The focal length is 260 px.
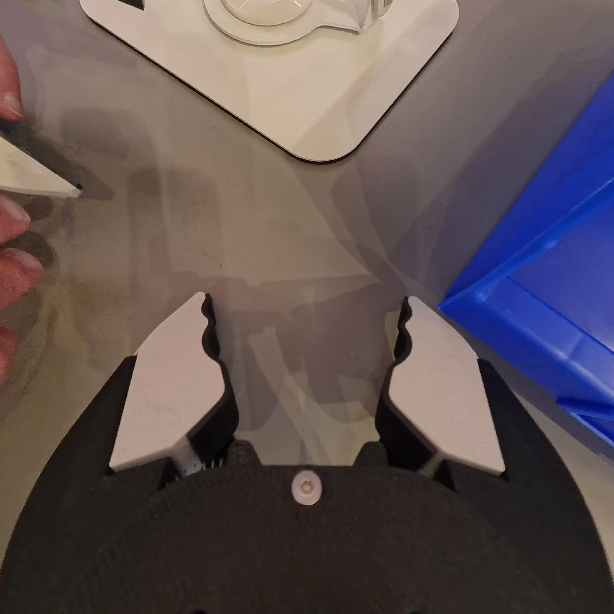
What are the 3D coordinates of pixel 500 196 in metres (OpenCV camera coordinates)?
(0.116, -0.066, 0.155)

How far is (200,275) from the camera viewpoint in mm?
146

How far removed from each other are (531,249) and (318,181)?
0.391 feet

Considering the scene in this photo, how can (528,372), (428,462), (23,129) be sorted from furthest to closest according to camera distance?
(23,129)
(528,372)
(428,462)

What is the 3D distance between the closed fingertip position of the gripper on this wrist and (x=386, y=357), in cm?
5.5

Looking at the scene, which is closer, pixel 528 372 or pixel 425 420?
pixel 425 420

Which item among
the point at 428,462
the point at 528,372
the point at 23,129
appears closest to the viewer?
the point at 428,462

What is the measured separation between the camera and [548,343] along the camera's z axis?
0.293 ft

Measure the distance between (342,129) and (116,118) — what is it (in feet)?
0.470

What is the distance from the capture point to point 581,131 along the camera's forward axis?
5.24 inches

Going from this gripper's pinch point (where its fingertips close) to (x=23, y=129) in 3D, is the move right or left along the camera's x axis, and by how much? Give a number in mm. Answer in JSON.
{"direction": "left", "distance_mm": 178}

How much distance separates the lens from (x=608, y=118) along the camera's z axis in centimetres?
10.0

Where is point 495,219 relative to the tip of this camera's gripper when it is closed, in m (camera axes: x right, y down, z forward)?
(0.111, -0.044, 0.007)

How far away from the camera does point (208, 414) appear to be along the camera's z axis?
6.7 centimetres

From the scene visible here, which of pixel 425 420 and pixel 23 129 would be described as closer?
pixel 425 420

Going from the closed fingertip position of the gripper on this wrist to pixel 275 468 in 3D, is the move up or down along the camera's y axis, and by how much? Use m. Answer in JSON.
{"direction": "down", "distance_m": 0.041}

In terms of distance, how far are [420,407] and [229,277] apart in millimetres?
115

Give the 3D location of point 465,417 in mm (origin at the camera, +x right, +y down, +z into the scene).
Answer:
(42, 29, 68)

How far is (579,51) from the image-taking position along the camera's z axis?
0.174m

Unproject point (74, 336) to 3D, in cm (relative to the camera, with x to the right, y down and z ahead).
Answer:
(-12.5, 1.6, 13.9)

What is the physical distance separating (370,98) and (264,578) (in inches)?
8.62

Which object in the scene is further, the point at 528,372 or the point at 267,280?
the point at 267,280

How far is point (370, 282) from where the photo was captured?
0.478ft

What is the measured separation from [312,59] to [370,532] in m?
0.237

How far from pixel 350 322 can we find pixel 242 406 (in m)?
0.072

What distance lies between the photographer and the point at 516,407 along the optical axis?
7.0 centimetres

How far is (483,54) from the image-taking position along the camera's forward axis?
0.174 metres
